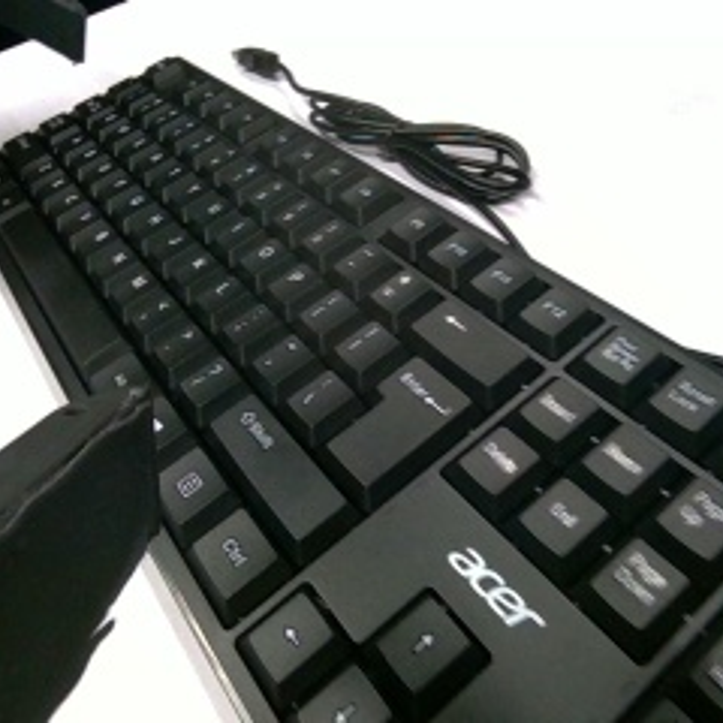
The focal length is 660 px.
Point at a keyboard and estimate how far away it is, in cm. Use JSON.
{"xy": [459, 546], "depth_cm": 13.9}
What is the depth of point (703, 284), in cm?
19.2
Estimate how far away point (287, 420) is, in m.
0.173
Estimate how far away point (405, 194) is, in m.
0.223
